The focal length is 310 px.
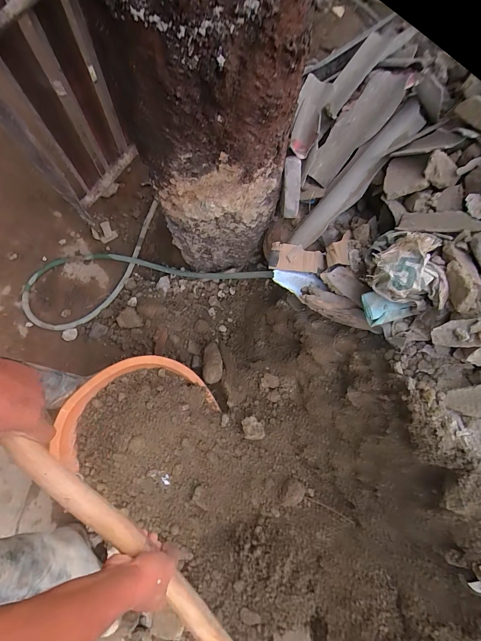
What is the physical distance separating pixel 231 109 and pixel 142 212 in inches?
31.46

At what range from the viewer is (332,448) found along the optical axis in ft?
2.31

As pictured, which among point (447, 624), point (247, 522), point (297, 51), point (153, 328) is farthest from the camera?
point (153, 328)

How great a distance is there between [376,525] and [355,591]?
0.14 meters

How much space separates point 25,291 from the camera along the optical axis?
109.3 centimetres

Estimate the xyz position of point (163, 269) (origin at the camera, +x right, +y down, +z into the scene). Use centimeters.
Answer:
(-26.7, -17.6, 106.1)

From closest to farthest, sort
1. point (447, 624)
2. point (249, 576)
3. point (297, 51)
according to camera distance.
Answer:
point (297, 51) < point (447, 624) < point (249, 576)

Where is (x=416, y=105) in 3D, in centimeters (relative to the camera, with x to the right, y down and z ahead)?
(35.4, -43.5, 61.6)

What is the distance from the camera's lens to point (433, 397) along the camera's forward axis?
496 mm

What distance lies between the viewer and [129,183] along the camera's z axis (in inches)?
46.92

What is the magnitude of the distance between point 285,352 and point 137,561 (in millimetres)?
546

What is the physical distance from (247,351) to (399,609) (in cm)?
63.0

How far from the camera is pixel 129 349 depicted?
1.02 meters

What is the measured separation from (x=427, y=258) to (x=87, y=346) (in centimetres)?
100.3

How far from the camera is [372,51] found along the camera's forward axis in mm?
676

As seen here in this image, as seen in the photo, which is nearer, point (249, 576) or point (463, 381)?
point (463, 381)

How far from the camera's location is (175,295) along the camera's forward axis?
102.5 cm

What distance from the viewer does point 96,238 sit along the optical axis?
1.17 metres

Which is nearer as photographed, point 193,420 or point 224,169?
point 224,169

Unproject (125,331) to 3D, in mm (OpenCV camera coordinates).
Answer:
(-380, 37, 1011)

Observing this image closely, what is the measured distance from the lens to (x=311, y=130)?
705 mm

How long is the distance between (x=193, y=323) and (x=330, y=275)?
1.737ft

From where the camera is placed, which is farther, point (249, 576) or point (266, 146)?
point (249, 576)
